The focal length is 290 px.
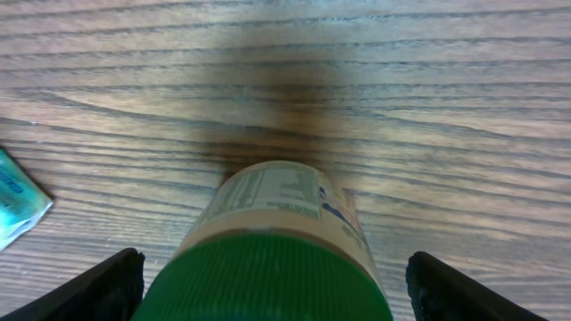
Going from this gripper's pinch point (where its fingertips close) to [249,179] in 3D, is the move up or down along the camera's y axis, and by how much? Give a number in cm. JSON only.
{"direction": "up", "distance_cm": 2.8}

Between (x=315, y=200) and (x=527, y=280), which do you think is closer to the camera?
(x=315, y=200)

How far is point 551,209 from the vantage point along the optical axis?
0.412 feet

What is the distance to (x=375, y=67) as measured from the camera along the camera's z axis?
113 mm

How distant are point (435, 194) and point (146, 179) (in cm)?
13.1

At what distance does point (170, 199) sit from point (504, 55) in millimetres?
152

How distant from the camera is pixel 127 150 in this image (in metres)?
0.130

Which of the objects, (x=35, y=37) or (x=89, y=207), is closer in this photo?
(x=35, y=37)

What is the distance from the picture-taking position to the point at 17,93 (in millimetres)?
126

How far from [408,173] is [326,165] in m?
0.036

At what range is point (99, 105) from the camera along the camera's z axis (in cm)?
12.5

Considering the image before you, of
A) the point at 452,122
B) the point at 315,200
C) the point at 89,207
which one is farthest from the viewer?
the point at 89,207

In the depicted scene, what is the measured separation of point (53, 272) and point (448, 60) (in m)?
0.216

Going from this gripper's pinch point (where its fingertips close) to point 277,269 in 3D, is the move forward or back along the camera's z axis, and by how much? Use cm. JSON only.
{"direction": "back", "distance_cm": 3.7}

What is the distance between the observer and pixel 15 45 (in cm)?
12.0

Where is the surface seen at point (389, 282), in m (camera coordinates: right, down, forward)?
(0.052, 0.061, 0.142)

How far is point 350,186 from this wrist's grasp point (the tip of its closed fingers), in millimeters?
51

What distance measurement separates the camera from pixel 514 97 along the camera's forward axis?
11.3 cm

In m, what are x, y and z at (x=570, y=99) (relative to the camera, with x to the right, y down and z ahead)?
(0.112, -0.023, 0.112)

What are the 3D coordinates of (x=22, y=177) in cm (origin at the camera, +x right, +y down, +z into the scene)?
(-12.1, 0.9, 13.3)

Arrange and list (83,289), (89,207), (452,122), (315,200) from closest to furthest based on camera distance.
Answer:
(83,289), (315,200), (452,122), (89,207)

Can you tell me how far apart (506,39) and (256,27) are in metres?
0.095

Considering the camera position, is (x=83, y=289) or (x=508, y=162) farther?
(x=508, y=162)

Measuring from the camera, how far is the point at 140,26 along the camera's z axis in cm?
11.4

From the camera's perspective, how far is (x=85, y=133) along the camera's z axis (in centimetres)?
12.9

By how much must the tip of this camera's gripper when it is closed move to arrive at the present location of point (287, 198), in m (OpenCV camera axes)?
(0.002, -0.023, -0.010)

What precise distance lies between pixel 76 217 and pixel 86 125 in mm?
49
